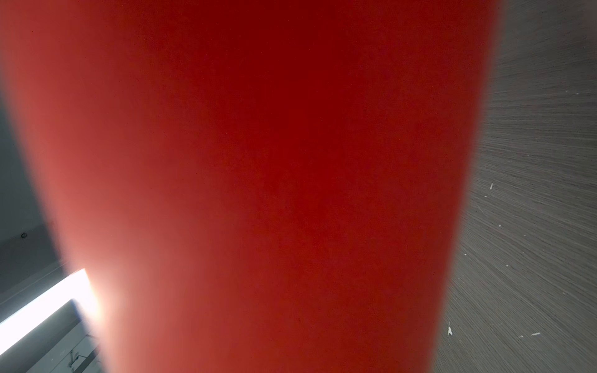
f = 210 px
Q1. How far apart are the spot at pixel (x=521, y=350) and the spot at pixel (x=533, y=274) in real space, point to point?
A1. 9.2 cm

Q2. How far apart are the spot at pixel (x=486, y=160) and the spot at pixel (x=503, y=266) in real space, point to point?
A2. 17.7 cm

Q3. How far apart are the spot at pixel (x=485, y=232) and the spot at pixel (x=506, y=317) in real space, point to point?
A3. 11.9 cm

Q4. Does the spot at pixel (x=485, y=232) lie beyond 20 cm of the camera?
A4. yes

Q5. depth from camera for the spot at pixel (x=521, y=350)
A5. 26.8 cm

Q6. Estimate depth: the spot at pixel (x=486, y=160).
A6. 38.2 cm

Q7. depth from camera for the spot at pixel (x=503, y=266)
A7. 31.3 cm

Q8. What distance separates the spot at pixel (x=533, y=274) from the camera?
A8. 27.6 cm

